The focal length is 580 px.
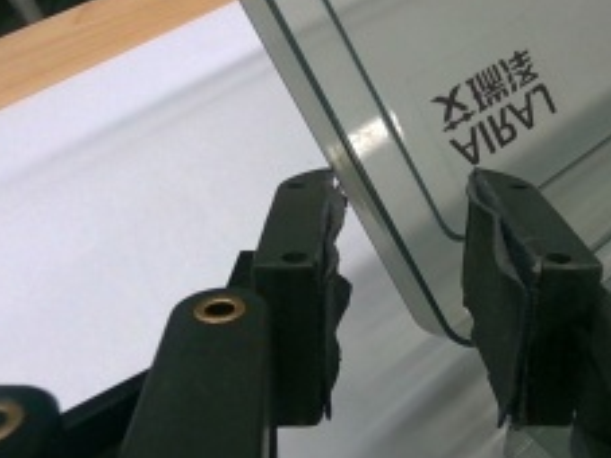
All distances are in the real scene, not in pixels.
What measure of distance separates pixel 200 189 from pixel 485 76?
0.107 meters

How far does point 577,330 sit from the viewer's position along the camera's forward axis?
72mm

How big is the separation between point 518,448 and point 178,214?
0.380 ft

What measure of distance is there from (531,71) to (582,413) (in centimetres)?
6.3

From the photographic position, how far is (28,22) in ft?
4.670

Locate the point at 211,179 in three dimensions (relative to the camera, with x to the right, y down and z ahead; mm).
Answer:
(-29, -16, 188)

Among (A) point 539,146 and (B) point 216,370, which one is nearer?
(B) point 216,370

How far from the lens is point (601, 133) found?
11.2 cm

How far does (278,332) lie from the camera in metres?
0.077

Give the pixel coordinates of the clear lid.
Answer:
[601, 71]

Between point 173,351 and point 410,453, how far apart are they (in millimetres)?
75

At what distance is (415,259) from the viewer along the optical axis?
0.100 m

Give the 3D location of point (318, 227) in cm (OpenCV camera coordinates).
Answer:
(0.2, 0.0, 8.5)

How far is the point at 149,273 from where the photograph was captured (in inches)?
6.54

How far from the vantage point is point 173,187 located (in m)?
0.188

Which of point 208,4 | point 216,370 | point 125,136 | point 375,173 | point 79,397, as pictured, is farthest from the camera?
point 208,4

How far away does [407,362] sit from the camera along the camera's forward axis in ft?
0.445

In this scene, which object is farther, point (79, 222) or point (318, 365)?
point (79, 222)
